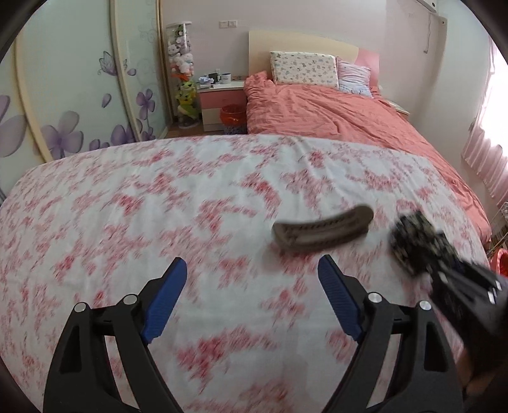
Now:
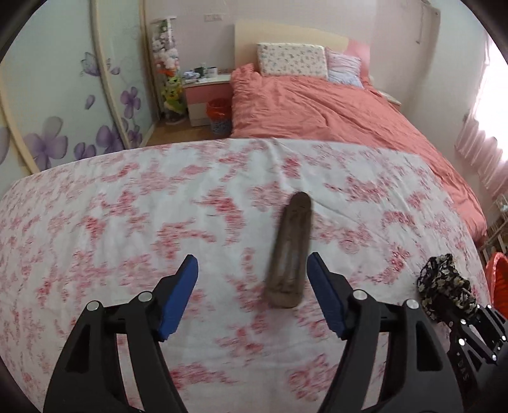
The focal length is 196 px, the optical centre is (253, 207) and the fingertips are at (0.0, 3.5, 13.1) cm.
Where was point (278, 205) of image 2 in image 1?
[309, 188]
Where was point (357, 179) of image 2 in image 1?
[373, 173]
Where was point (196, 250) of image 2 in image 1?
[238, 223]
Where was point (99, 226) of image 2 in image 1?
[134, 203]
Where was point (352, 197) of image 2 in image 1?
[370, 186]
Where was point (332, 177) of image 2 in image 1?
[351, 169]
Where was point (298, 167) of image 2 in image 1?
[322, 160]
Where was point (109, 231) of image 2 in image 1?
[145, 207]
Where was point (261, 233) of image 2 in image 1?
[295, 211]
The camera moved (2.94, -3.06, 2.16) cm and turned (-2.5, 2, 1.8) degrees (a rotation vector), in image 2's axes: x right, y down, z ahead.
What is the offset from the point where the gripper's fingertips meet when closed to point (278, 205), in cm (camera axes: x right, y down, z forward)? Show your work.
Match in image 1: (309, 188)
Lens distortion: small
Without the rotation = (309, 188) rotated by (2.5, -2, -1.8) degrees = (301, 178)
Disparity in y = 178 − 205 = -27 px
Pixels from centre = 178 − 207 = -29 px
Depth = (focal length × move down − pixels from centre × move ahead) / disparity = (196 × (-3.06) − (-29) × 2.16) / (-27) = (-599.76 − (-62.64)) / (-27) = -537.12 / (-27) = 19.9 cm
Right of the camera = (x − centre x) × depth / focal length = (278 − 253) × 19.9 / 196 = 2.5 cm
Down from the camera = (y − centre y) × depth / focal length = (205 − 207) × 19.9 / 196 = -0.2 cm
From the fingertips = (right, down, depth) − fingertips = (2.5, -0.2, 19.9) − (0.0, 3.5, 13.1) = (2.5, -3.7, 6.8) cm
Between the fingers? no
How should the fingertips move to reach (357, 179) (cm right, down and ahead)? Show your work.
Match in image 1: (373, 173)
Lens distortion: too large to triangulate
Depth ≈ 22.9 cm
Right of the camera ≈ 13.7 cm
Down from the camera ≈ -3.6 cm
From the fingertips = (right, down, depth) − fingertips = (13.7, -3.6, 22.9) − (0.0, 3.5, 13.1) = (13.7, -7.1, 9.8) cm
Between the fingers? no
